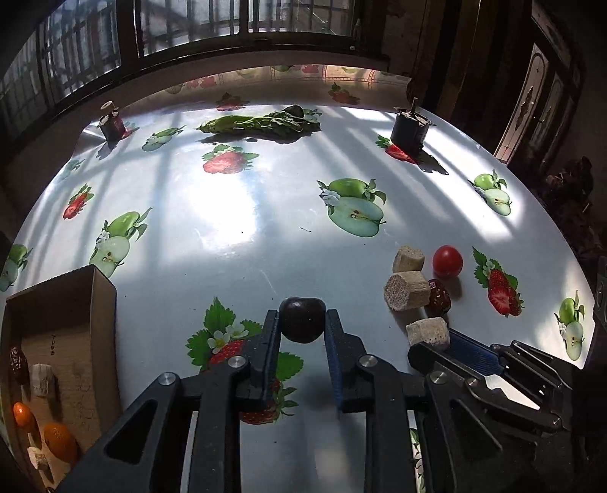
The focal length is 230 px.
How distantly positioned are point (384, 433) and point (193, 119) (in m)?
0.520

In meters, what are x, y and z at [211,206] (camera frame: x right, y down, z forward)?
(-0.093, -0.050, 0.223)

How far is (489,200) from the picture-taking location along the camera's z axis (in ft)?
0.894

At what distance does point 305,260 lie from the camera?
191 millimetres

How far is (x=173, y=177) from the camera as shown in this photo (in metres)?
0.254

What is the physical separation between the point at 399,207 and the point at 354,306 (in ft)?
0.438

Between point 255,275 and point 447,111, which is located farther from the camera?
point 447,111

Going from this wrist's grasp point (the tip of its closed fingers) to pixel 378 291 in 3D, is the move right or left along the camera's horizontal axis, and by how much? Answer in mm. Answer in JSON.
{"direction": "right", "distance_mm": 61}

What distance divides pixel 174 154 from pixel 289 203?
0.214 m

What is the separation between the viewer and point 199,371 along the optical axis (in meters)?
0.134

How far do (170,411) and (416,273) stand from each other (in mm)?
167

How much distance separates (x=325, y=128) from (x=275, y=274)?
28.6 cm

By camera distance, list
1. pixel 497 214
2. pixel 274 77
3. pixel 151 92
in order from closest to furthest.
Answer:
pixel 497 214
pixel 274 77
pixel 151 92

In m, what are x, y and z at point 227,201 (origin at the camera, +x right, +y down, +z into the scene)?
(-0.077, -0.056, 0.228)

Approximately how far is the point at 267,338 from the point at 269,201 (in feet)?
0.547

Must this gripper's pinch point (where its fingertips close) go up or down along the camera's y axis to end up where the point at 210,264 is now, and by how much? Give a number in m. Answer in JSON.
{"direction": "up", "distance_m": 0.027}

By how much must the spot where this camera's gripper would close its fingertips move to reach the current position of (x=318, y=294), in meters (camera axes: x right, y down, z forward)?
(0.013, -0.006, 0.043)

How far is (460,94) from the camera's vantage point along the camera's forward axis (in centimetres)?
76.7

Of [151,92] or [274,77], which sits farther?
[151,92]

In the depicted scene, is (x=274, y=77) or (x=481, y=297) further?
(x=274, y=77)

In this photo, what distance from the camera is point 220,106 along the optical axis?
411mm

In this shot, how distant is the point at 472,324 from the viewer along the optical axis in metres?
0.160

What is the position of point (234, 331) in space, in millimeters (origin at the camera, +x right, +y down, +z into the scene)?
(-47, 53, 153)

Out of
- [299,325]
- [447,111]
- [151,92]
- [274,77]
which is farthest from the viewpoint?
[447,111]

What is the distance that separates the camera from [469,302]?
0.173 metres

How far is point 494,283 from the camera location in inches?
7.30

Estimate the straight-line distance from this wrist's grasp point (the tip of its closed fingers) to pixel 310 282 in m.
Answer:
0.051
